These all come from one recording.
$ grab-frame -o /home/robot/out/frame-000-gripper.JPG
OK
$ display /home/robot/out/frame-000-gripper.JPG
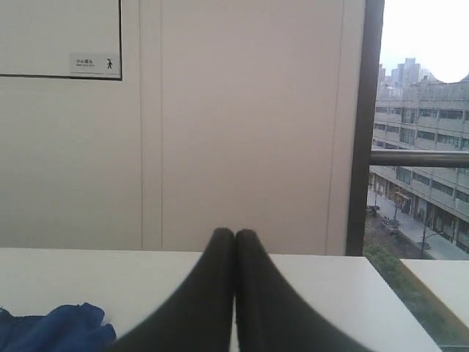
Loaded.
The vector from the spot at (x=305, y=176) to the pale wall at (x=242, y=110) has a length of 216 mm.
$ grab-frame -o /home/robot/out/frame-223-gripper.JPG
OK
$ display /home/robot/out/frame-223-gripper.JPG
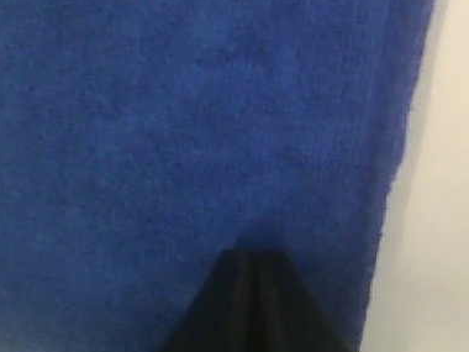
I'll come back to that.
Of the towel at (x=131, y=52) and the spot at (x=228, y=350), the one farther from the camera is the towel at (x=131, y=52).
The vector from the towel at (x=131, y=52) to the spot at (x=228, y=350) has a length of 73 mm.
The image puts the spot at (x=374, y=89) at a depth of 118 mm.
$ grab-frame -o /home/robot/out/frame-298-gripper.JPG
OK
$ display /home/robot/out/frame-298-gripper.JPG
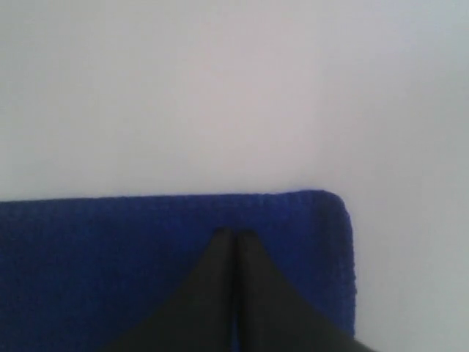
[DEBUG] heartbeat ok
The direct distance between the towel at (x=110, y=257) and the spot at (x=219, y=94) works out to 68 mm.
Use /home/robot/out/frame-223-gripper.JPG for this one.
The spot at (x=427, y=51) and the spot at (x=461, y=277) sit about 47 mm from each other.
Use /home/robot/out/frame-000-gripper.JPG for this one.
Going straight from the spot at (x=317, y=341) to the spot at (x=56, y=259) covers 757 mm.
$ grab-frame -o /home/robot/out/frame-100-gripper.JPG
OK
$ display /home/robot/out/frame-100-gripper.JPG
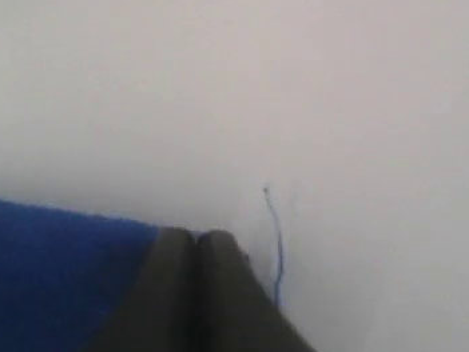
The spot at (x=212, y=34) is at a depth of 154 mm.
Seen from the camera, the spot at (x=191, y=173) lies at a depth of 149 mm.
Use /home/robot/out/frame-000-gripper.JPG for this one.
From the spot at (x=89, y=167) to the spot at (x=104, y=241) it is 181 mm.
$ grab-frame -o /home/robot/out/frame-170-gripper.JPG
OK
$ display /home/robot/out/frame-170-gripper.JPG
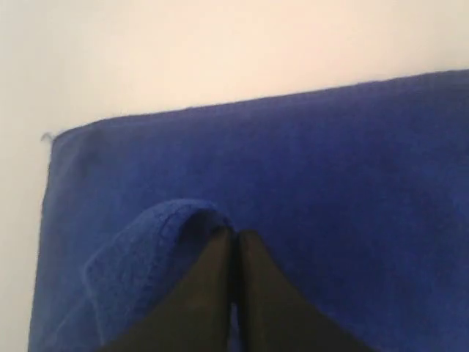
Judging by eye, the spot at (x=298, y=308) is 73 mm from the camera.
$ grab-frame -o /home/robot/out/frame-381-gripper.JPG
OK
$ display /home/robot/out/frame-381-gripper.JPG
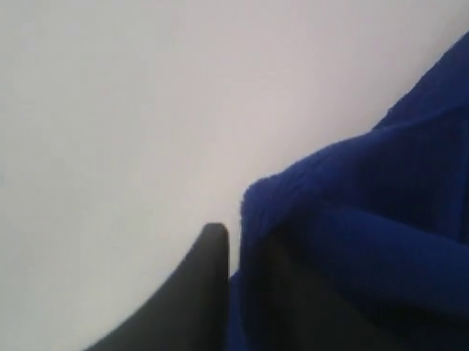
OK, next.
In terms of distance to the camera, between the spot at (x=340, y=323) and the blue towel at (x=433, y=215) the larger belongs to the blue towel at (x=433, y=215).
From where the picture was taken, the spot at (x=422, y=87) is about 178 mm away.
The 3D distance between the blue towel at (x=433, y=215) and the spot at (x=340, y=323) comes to 102 mm.
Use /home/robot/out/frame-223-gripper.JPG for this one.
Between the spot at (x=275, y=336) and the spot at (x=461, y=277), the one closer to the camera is the spot at (x=275, y=336).
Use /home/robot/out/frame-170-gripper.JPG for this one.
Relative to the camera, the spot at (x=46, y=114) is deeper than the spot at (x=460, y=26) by 109 mm.
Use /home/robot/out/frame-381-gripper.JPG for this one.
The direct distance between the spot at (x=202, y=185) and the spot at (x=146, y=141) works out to 38 mm.
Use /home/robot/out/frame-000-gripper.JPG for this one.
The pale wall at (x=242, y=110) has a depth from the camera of 823 mm.
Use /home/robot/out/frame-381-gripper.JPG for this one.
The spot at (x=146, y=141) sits 223 mm from the camera.
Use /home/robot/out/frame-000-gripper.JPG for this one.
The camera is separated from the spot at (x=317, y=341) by 61 mm.
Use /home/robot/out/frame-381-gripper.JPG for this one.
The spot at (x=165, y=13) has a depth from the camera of 234 mm.
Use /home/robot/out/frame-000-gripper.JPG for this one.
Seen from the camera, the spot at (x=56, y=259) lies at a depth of 708 mm.
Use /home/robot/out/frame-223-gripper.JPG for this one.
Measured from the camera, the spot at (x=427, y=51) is 114 mm away.
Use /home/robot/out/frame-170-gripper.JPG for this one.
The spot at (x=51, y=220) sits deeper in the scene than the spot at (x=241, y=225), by 64 mm.
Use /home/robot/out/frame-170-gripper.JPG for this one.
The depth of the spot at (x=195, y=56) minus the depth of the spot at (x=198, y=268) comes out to 138 mm.
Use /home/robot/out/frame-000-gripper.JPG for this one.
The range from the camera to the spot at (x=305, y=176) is 855 mm.
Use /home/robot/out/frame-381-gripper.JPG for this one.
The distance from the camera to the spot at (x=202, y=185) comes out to 207 mm.
